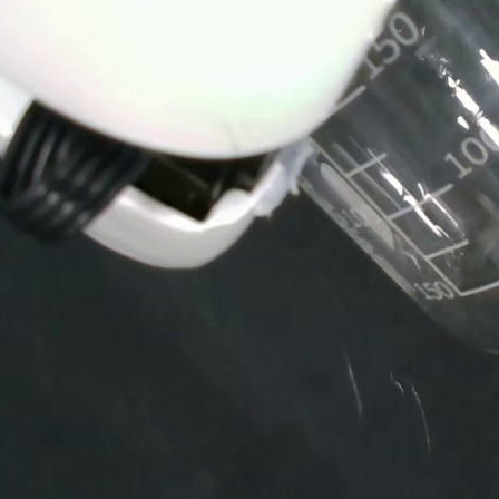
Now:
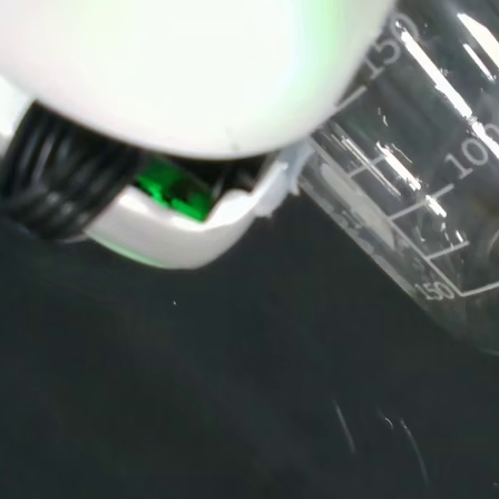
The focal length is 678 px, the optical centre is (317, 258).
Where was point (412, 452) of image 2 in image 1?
[419, 422]
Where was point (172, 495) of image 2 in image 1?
[162, 451]
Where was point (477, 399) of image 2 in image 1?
[490, 370]
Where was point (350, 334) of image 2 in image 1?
[369, 289]
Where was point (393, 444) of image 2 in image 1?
[401, 412]
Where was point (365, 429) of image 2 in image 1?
[374, 394]
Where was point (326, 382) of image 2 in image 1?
[339, 340]
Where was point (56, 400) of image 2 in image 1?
[38, 334]
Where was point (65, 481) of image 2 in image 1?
[42, 428]
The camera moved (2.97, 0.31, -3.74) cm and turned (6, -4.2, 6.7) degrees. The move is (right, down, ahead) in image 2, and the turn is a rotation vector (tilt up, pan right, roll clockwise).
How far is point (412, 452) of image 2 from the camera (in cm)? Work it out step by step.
Same point in image 1: (419, 422)
Lens distortion: small
With the camera's turn undone = (419, 422) rotated by (-6, 4.2, -6.7) degrees = (498, 486)
Shift in x = 498 - 412 = 86 px
Pixels from centre = 498 - 317 = 181 px
Depth = (focal length * move right - pixels from centre * move ahead) / shift = (678 * 2.97 - 181 * (-3.74)) / 86 = (2013.66 - (-676.94)) / 86 = 2690.6 / 86 = 31.3 cm
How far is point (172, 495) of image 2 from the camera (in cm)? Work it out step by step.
Same point in image 1: (162, 451)
Lens distortion: small
With the camera's turn undone = (162, 451) rotated by (-6, 4.2, -6.7) degrees = (237, 542)
Shift in x = 237 - 172 = 65 px
Pixels from centre = 237 - 317 = -80 px
Depth = (focal length * move right - pixels from centre * move ahead) / shift = (678 * 2.97 - (-80) * (-3.74)) / 65 = (2013.66 - 299.2) / 65 = 1714.46 / 65 = 26.4 cm
